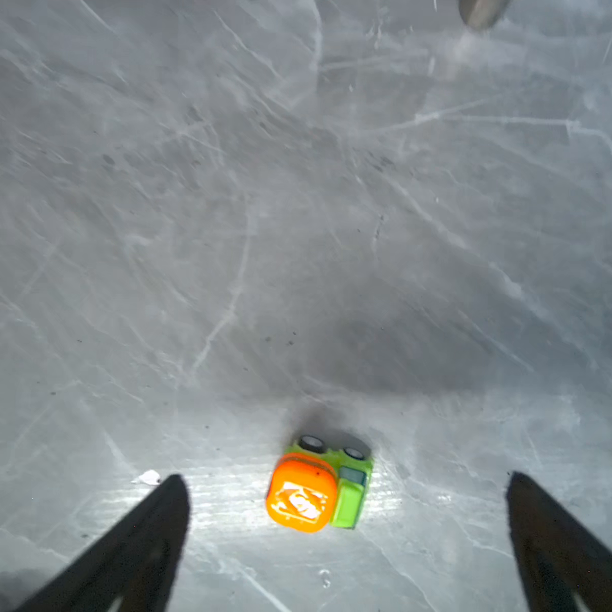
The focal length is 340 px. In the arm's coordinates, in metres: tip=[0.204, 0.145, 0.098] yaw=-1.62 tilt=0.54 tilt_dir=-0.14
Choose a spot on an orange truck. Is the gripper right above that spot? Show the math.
Orange truck: pixel (318, 495)
Where the gripper would land: (339, 412)
Error right in the picture ≈ -0.010 m
Error up in the picture ≈ -0.025 m
Picture right, in the arm's axes = (cos(yaw), sin(yaw)) = (cos(-1.62), sin(-1.62)) = (-0.049, -0.999)
Picture up, in the arm's axes = (-sin(yaw), cos(yaw)) = (0.999, -0.049)
Move = error right × picture right + error up × picture up = -0.010 × (-0.049, -0.999) + (-0.025) × (0.999, -0.049) = (-0.024, 0.011) m
New position = tip + move = (0.204, 0.145) + (-0.024, 0.011) = (0.180, 0.156) m
Length of the move = √((-0.024)² + 0.011²) = 0.026 m
Lined up (within 0.02 m)? 0.026 ≥ 0.02, so no
